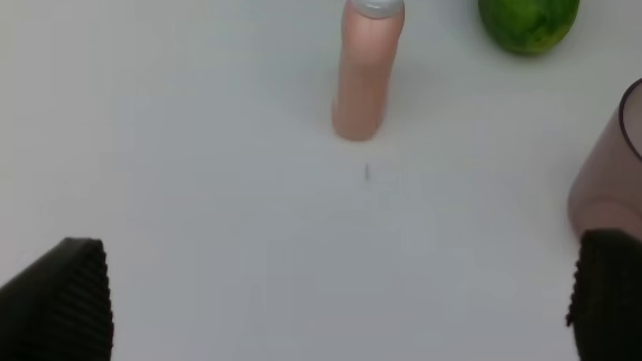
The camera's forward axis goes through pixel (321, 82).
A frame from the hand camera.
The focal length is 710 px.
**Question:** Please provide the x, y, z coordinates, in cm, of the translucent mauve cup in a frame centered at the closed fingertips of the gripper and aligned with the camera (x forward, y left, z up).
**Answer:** (20.7, -14.0, -1.7)

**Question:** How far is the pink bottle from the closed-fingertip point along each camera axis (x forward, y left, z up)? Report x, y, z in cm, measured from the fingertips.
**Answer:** (22.7, -2.3, 6.6)

